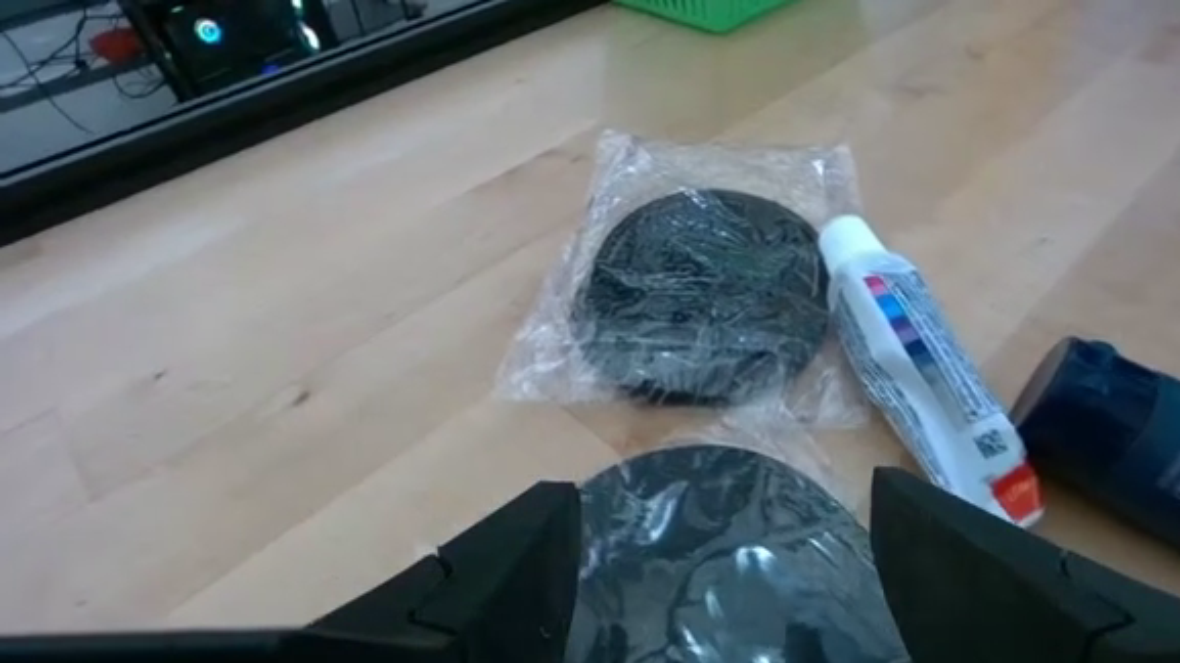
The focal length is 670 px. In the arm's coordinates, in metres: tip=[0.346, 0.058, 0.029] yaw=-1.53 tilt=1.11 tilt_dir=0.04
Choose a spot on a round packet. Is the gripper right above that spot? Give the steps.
Round packet: pixel (704, 553)
Spot straight below the gripper: (714, 566)
Offset right in the image ≈ -0.002 m
Offset up in the image ≈ 0.003 m
Image right, in the arm's axes = (cos(yaw), sin(yaw)) = (cos(-1.53), sin(-1.53)) = (0.041, -0.999)
Image up, in the arm's axes = (-sin(yaw), cos(yaw)) = (0.999, 0.041)
Move = offset right × image right + offset up × image up = -0.002 × (0.041, -0.999) + 0.003 × (0.999, 0.041) = (0.003, 0.002) m
New position = tip + move = (0.346, 0.058) + (0.003, 0.002) = (0.349, 0.060) m
Distance to move = √(0.003² + 0.002²) = 0.004 m
Lined up (within 0.02 m)? 0.004 < 0.02, so yes
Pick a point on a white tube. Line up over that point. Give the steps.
White tube: pixel (923, 359)
Spot straight below the gripper: (714, 566)
Offset right in the image ≈ 0.048 m
Offset up in the image ≈ 0.042 m
Image right, in the arm's axes = (cos(yaw), sin(yaw)) = (cos(-1.53), sin(-1.53)) = (0.041, -0.999)
Image up, in the arm's axes = (-sin(yaw), cos(yaw)) = (0.999, 0.041)
Move = offset right × image right + offset up × image up = 0.048 × (0.041, -0.999) + 0.042 × (0.999, 0.041) = (0.044, -0.046) m
New position = tip + move = (0.346, 0.058) + (0.044, -0.046) = (0.390, 0.012) m
Distance to move = √(0.044² + (-0.046)²) = 0.064 m
Already lined up (within 0.02 m)? 0.064 ≥ 0.02, so no
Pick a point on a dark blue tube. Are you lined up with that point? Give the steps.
Dark blue tube: pixel (1166, 461)
Spot straight below the gripper: (714, 566)
Offset right in the image ≈ 0.087 m
Offset up in the image ≈ 0.012 m
Image right, in the arm's axes = (cos(yaw), sin(yaw)) = (cos(-1.53), sin(-1.53)) = (0.041, -0.999)
Image up, in the arm's axes = (-sin(yaw), cos(yaw)) = (0.999, 0.041)
Move = offset right × image right + offset up × image up = 0.087 × (0.041, -0.999) + 0.012 × (0.999, 0.041) = (0.016, -0.086) m
New position = tip + move = (0.346, 0.058) + (0.016, -0.086) = (0.362, -0.028) m
Distance to move = √(0.016² + (-0.086)²) = 0.087 m
Lined up (within 0.02 m)? 0.087 ≥ 0.02, so no
